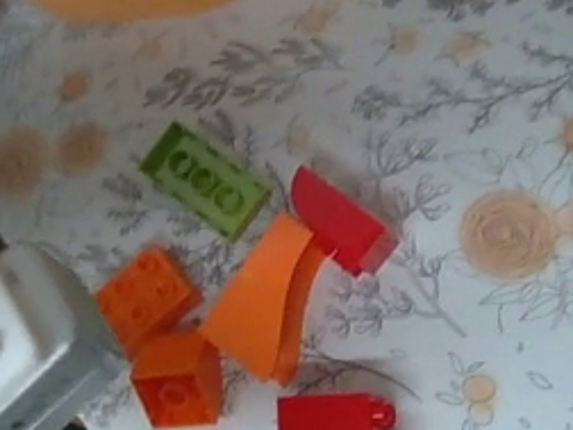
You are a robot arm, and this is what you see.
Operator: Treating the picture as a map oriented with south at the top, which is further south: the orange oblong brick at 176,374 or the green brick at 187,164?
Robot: The green brick
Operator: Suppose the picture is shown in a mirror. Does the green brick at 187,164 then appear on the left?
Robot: No
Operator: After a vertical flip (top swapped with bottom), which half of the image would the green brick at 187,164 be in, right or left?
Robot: Left
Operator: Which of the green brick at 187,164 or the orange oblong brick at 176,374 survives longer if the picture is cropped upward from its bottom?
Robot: The green brick
